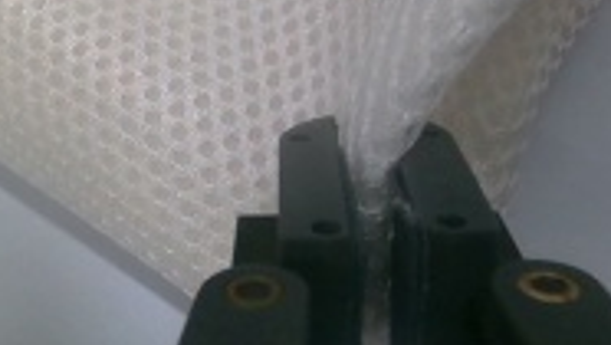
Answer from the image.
Who's closer to the camera, the spot at (484, 231) or the spot at (234, 202)?
The spot at (484, 231).

Which is further off, the spot at (34, 64) or the spot at (402, 297)?
The spot at (34, 64).

i need the depth for the spot at (162, 64)
(in centimeters) Roughly is fine.
13 centimeters.

The spot at (8, 218) vs the spot at (339, 323): is the first one nearer the camera? Return a boolean.
False

